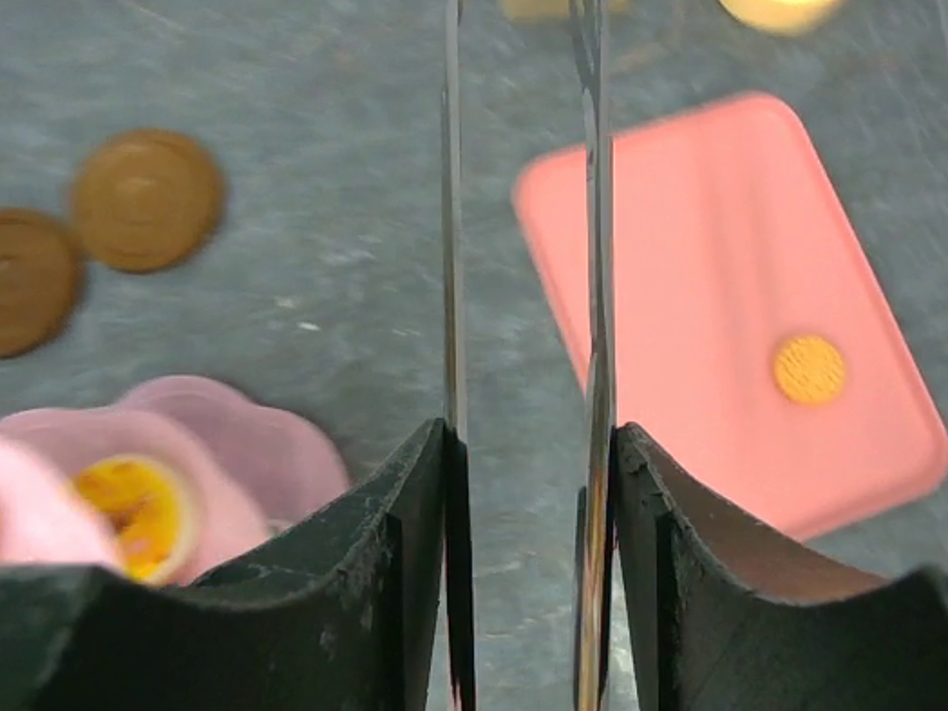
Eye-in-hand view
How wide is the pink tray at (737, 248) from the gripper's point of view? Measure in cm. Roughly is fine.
20 centimetres.

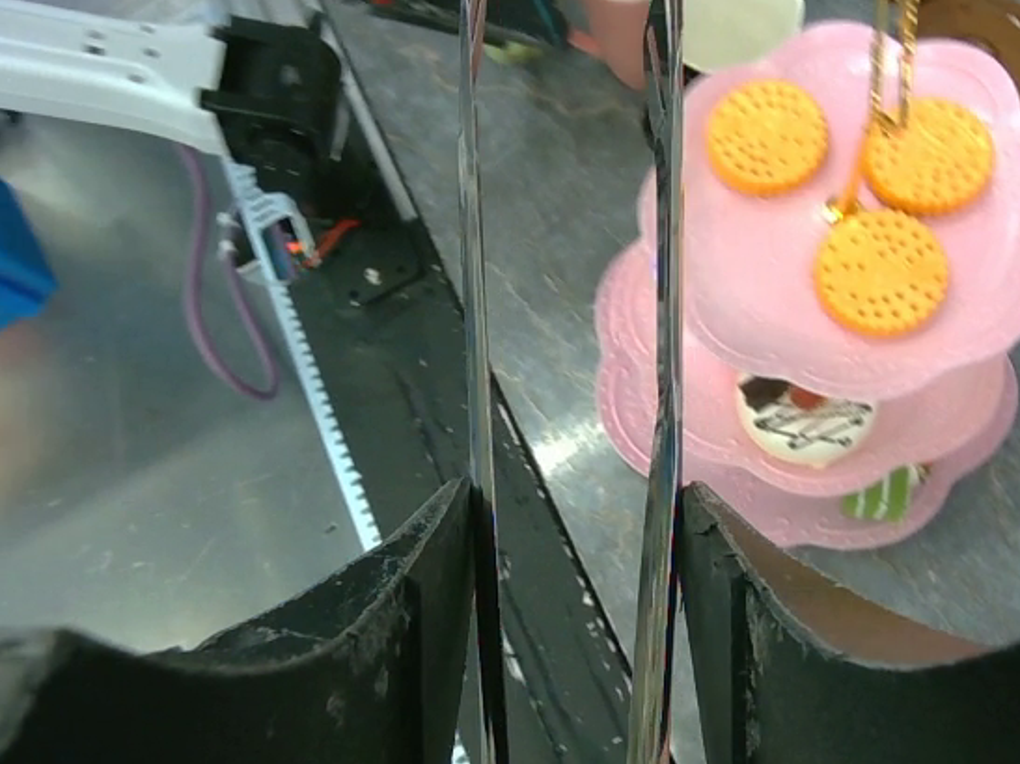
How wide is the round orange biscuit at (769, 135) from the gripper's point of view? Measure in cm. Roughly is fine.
5 centimetres.

